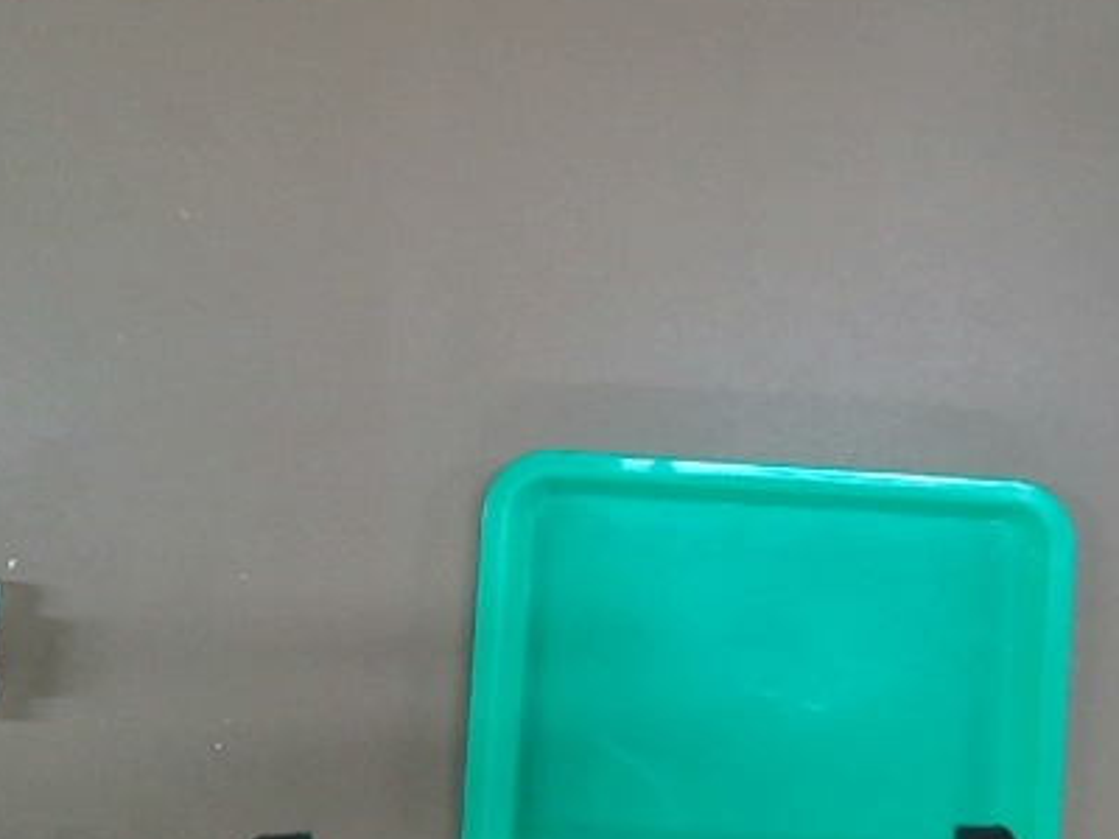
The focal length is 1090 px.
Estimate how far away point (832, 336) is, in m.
0.634
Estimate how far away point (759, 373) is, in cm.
63.3
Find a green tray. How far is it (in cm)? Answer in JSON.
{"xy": [759, 675], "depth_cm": 62.7}
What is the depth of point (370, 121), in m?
0.631
